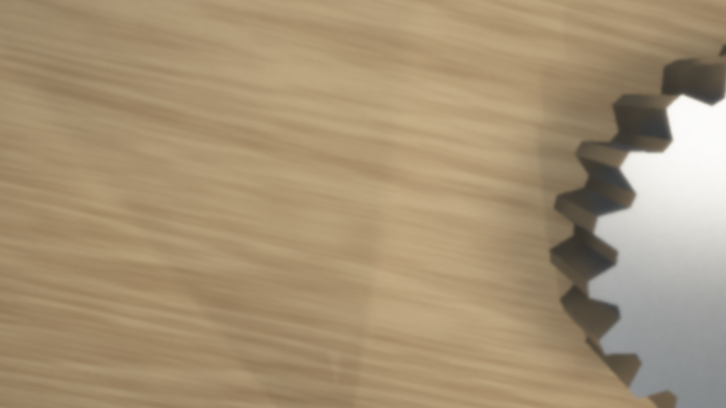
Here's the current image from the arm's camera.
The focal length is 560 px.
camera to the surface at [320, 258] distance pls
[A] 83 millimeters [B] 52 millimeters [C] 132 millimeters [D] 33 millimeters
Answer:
A
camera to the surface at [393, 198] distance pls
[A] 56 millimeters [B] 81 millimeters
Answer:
B
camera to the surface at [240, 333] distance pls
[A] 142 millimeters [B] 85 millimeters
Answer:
B
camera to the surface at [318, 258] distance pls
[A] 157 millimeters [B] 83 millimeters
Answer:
B
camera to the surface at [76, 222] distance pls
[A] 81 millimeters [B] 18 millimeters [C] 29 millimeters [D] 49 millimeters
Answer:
A
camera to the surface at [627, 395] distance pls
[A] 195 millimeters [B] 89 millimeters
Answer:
B
